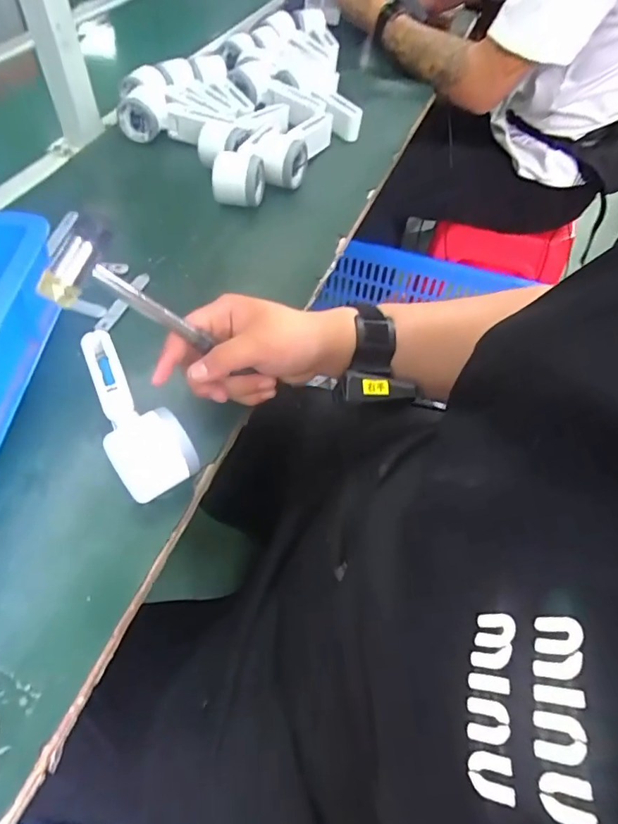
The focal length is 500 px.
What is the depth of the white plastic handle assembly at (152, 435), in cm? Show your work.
Endpoints: (83, 335), (175, 486)
Real span ~ 14.9 cm
Span in the image = sqrt((175 - 83)**2 + (486 - 335)**2) = 177 px
Distance from the camera = focal length * real span / span in the image = 500 * 14.9 / 177 = 42.1 cm
